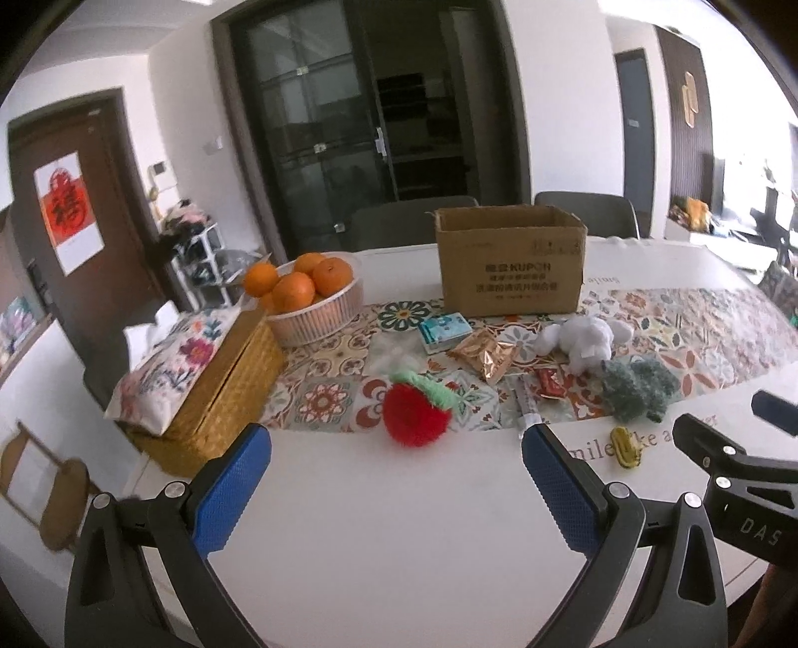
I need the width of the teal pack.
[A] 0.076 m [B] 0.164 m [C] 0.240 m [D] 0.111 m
[A]

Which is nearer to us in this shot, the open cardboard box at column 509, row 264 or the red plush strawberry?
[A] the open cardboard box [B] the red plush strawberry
[B]

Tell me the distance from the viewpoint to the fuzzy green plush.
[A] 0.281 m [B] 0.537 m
[A]

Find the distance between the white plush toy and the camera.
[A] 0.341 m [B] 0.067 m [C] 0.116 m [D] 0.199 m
[A]

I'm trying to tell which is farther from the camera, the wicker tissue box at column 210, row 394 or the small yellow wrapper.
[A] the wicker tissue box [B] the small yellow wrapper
[A]

